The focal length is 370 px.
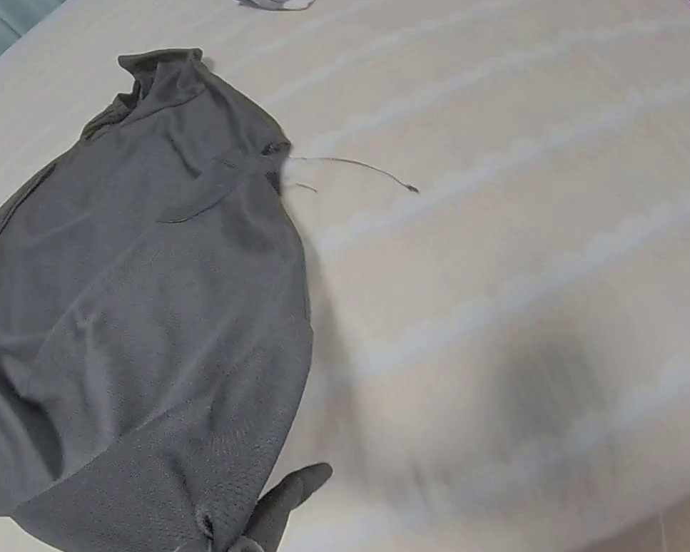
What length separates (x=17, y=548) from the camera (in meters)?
0.15

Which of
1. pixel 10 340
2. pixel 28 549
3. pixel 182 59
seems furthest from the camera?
pixel 182 59

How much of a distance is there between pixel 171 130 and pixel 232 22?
0.606ft

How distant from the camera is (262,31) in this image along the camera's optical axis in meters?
0.36

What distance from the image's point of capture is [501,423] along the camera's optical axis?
172 mm

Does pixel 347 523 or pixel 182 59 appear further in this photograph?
pixel 182 59

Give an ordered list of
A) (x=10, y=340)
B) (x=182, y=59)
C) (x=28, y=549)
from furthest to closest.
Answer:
(x=182, y=59) > (x=10, y=340) > (x=28, y=549)

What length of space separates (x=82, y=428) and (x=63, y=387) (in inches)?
1.50

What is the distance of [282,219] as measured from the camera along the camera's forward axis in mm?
228

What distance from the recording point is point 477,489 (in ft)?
0.53

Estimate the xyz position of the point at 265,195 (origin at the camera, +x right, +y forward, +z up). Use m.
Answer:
(-0.050, 0.242, 0.054)

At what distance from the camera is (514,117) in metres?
0.25

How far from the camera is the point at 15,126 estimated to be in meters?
0.44

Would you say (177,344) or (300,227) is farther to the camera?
(300,227)

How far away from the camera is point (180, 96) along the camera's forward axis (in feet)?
1.05

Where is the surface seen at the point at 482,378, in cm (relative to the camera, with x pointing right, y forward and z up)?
(7.0, 18.3, -4.7)

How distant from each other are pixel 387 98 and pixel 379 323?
6.75 inches

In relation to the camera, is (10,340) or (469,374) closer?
(469,374)

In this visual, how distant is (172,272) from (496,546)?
0.24 meters

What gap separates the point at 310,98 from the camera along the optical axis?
29.0 centimetres

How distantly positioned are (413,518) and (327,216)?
0.571 ft

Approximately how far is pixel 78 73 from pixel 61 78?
56mm

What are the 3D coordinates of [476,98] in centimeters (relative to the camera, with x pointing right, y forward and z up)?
(9.7, 26.4, 12.4)
